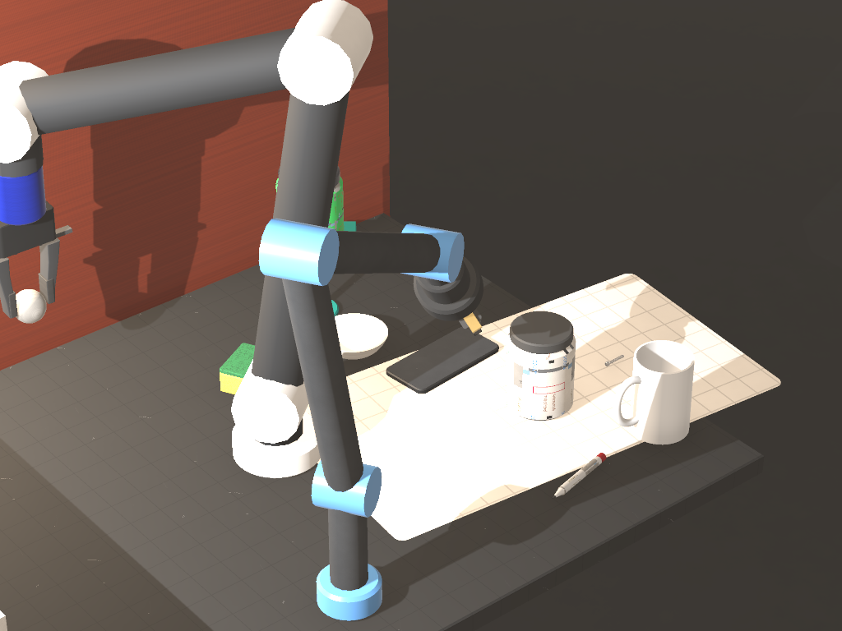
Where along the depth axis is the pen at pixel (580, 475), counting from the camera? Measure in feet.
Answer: The pen at pixel (580, 475) sits about 9.2 ft away.
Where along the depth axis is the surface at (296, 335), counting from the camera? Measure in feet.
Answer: The surface at (296, 335) sits about 7.6 ft away.
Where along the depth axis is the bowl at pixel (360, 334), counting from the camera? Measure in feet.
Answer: The bowl at pixel (360, 334) sits about 10.0 ft away.
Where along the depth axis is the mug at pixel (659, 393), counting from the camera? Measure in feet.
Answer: The mug at pixel (659, 393) sits about 9.3 ft away.
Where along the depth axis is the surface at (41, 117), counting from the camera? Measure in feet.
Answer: The surface at (41, 117) sits about 8.5 ft away.
